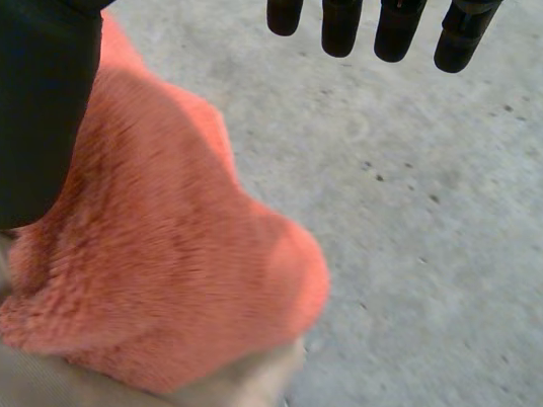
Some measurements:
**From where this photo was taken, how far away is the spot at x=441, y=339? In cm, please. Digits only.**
52.5

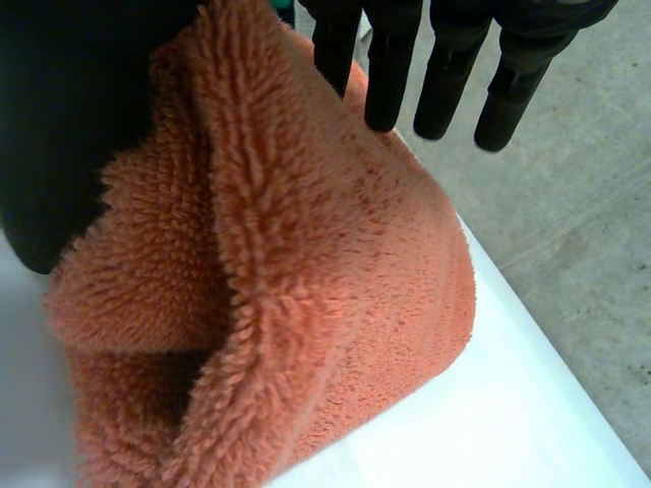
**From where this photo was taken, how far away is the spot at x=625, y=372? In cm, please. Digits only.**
52.0

